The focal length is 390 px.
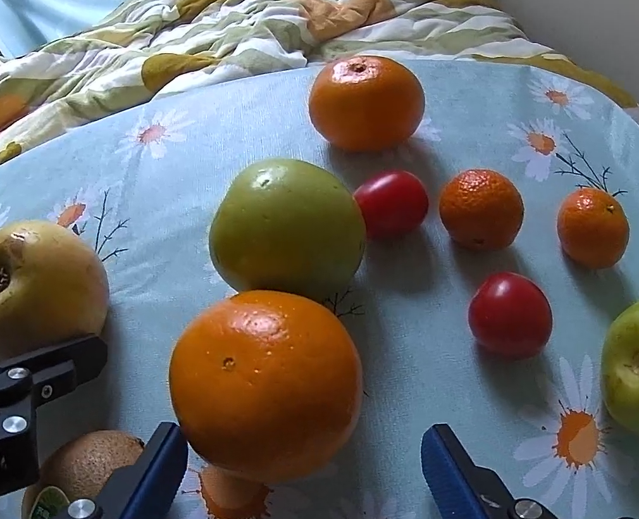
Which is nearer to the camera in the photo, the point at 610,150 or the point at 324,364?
the point at 324,364

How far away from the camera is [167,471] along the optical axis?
86 mm

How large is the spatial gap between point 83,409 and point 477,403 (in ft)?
0.528

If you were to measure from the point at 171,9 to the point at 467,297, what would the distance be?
3.463 feet

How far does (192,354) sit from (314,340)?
0.033 metres

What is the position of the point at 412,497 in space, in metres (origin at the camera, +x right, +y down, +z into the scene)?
(0.033, 0.079, 0.111)

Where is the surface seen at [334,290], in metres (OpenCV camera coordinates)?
(0.005, 0.011, 0.138)

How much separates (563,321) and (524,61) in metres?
0.477

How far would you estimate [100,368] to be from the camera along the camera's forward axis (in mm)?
133

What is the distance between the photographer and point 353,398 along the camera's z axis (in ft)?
0.328

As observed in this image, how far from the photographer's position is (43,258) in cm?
11.8

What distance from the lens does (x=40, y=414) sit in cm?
13.4

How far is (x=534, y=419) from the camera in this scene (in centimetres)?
12.1

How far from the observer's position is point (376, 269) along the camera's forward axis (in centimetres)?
16.2

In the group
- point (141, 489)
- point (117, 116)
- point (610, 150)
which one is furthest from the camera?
point (117, 116)

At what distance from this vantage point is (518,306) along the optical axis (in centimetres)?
12.2

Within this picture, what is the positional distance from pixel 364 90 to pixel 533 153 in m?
0.109

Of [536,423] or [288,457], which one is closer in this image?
[288,457]

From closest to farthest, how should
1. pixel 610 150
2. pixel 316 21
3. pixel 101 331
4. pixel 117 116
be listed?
pixel 101 331 < pixel 610 150 < pixel 117 116 < pixel 316 21

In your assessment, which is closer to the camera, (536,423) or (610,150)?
(536,423)

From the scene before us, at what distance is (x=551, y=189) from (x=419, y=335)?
0.119 meters

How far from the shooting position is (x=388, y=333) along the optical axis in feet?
0.478

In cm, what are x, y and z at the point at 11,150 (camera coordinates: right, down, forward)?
(-56.1, -23.7, 54.0)
